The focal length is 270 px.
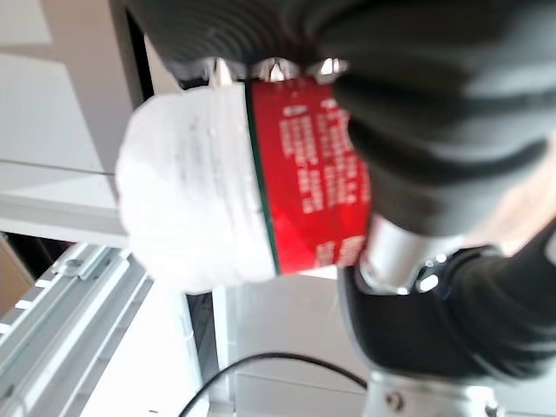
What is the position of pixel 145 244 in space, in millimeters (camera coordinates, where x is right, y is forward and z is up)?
(-43, 84, -6)

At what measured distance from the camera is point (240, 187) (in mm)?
79

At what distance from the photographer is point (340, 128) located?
0.252 feet

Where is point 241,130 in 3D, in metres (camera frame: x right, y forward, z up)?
(-0.012, 0.079, 0.027)

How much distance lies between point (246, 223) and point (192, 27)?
51 mm

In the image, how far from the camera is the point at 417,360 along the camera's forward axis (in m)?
0.134

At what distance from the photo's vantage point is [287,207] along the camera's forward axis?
81 mm

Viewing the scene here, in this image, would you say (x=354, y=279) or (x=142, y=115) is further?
(x=354, y=279)

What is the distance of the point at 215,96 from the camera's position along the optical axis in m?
0.082

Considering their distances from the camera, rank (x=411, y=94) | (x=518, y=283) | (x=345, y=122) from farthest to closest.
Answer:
(x=518, y=283) → (x=345, y=122) → (x=411, y=94)

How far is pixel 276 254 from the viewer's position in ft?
0.286

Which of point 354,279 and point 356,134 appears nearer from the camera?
point 356,134

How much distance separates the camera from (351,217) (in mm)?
84

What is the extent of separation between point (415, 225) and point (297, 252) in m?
0.036

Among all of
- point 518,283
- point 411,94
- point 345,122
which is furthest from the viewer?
point 518,283

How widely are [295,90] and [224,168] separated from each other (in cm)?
3.1

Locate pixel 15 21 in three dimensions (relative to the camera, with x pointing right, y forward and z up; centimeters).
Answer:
(-18.5, 18.1, 14.0)

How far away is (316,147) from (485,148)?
0.130 ft

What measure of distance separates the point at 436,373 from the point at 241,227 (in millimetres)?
124

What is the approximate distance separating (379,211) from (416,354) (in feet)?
0.326

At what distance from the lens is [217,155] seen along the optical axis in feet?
0.259

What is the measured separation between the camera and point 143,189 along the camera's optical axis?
0.080m

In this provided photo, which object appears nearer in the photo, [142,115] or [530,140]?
[530,140]
